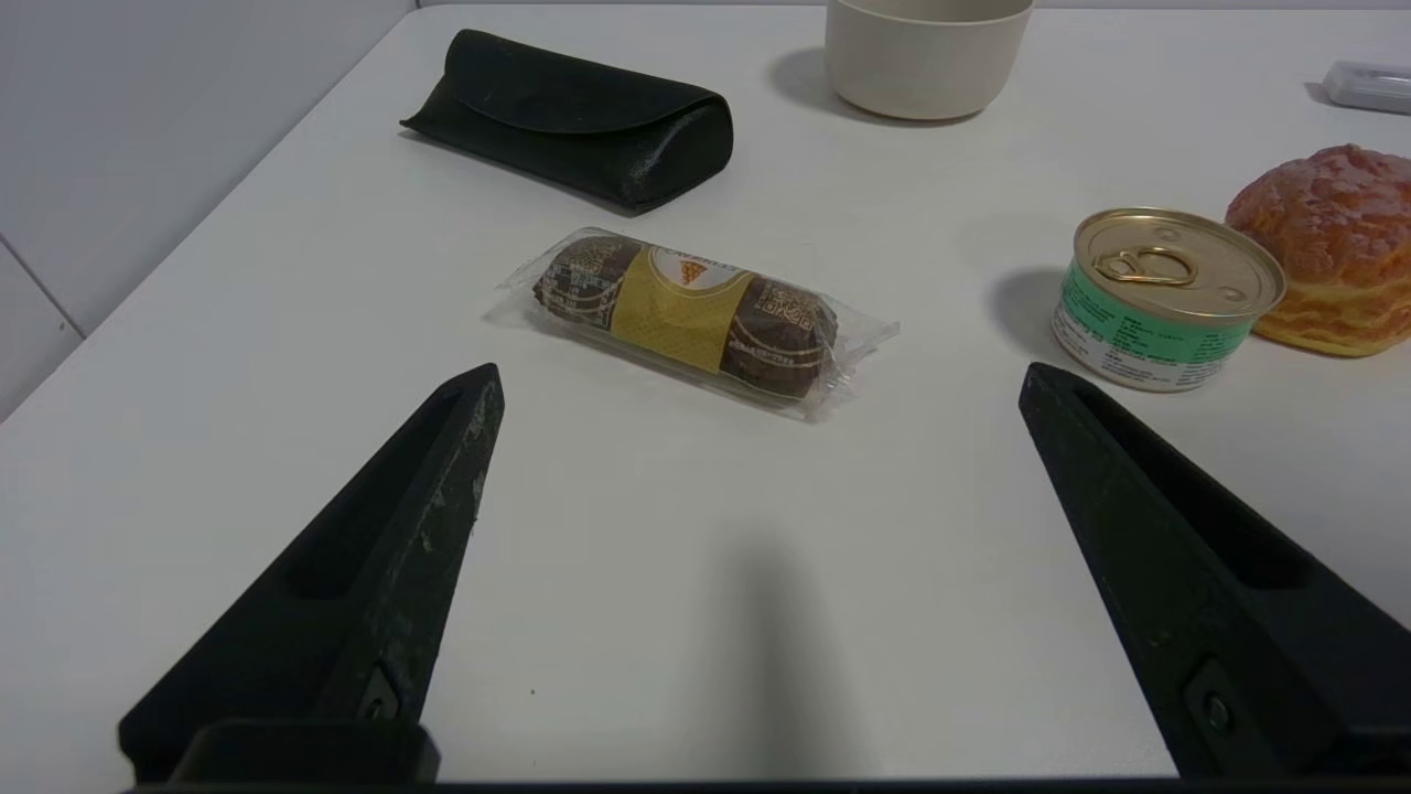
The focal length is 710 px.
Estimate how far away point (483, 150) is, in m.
0.363
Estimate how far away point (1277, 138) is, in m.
0.382
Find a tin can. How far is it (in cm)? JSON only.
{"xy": [1173, 282], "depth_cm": 23.6}
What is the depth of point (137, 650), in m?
0.187
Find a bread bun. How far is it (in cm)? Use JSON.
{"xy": [1320, 211], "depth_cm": 24.0}
